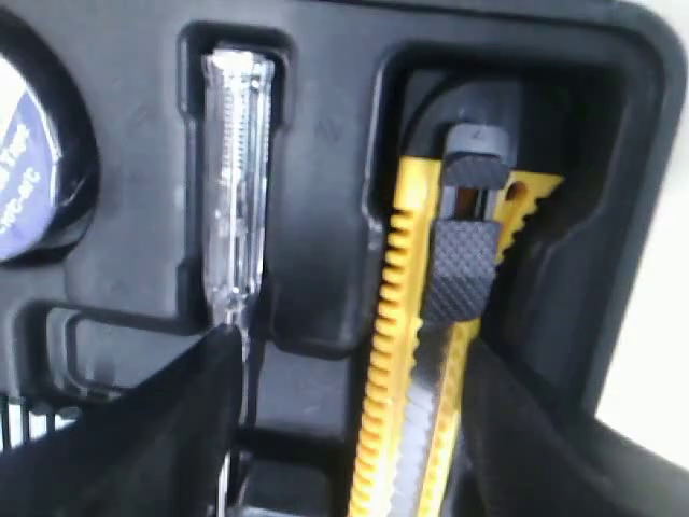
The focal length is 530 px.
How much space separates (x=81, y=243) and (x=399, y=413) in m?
0.08

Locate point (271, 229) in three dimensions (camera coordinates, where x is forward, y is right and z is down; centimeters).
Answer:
(11.3, -1.5, -0.2)

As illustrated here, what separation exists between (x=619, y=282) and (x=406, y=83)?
0.06m

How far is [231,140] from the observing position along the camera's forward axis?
4.25 inches

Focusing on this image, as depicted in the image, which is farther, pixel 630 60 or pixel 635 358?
pixel 635 358

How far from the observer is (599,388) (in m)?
0.11

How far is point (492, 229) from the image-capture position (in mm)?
108

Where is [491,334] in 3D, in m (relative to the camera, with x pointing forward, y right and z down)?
(0.119, 0.033, 0.021)

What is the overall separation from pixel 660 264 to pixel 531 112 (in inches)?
2.06

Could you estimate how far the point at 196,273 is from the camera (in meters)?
0.12

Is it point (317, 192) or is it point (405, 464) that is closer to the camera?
point (317, 192)

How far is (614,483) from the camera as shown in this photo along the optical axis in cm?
6.4

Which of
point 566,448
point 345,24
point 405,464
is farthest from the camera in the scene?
point 405,464

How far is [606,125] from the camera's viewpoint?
3.91 inches

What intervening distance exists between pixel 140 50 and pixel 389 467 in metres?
0.11

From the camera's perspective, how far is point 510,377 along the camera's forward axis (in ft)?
0.31

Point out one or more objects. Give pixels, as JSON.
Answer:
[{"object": "clear-handled tester screwdriver", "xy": [238, 183]}]

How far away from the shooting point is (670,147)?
3.74 inches
